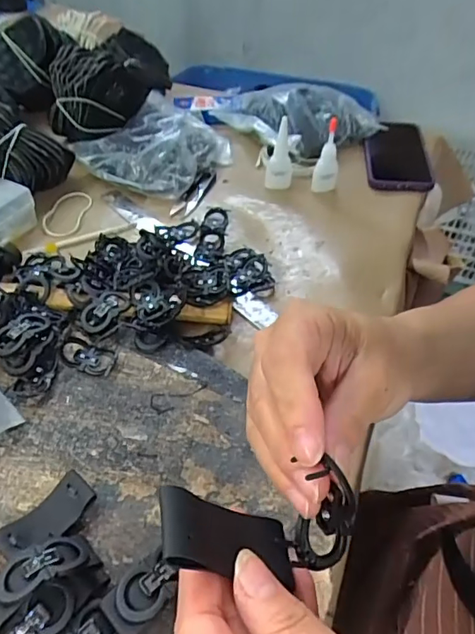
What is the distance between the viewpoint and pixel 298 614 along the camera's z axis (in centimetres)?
16.1

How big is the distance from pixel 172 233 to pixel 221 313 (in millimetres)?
134

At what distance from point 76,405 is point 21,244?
0.726ft

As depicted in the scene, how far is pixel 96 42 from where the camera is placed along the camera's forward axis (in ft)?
1.981

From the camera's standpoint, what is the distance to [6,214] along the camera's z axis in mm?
482

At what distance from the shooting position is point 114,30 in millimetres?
607

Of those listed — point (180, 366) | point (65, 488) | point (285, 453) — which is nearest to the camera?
point (285, 453)

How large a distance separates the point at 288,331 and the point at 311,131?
464 millimetres

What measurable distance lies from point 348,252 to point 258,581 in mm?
394

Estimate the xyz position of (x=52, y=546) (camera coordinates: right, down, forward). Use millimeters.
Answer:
(-102, 127, 277)

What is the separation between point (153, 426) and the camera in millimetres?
362

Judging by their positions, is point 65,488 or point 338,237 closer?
point 65,488

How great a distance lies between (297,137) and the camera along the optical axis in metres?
0.585

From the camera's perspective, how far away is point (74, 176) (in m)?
0.567

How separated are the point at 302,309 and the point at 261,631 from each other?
0.122 metres

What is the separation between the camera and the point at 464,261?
1.362 meters

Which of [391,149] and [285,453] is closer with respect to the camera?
[285,453]

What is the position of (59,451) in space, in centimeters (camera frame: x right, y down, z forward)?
(-12.3, 9.2, 34.5)

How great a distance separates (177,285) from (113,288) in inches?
2.38

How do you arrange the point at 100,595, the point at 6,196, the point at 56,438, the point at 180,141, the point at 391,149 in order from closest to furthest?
the point at 100,595, the point at 56,438, the point at 6,196, the point at 180,141, the point at 391,149

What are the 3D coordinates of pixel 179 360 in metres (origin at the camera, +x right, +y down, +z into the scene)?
(-0.047, 0.035, 0.404)

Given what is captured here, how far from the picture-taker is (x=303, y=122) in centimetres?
59.4

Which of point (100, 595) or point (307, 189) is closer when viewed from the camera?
point (100, 595)
